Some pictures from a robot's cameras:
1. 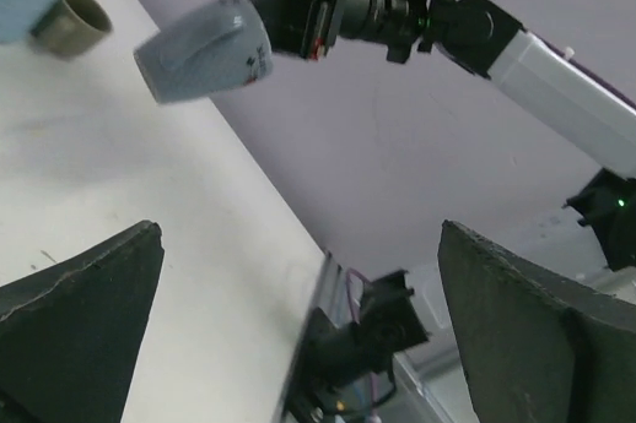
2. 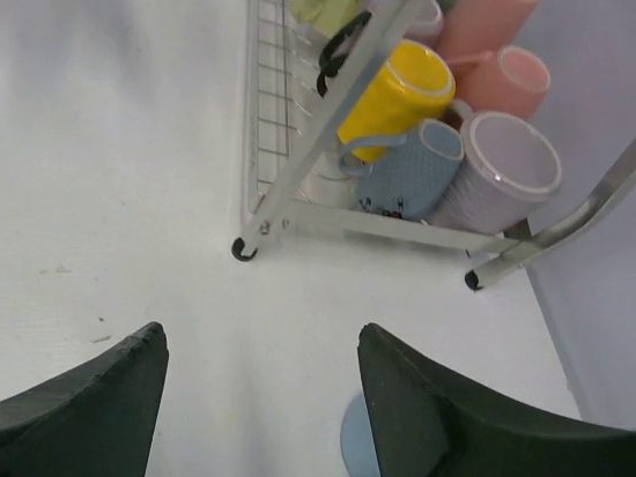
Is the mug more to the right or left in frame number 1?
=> left
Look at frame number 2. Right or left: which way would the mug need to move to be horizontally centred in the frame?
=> left
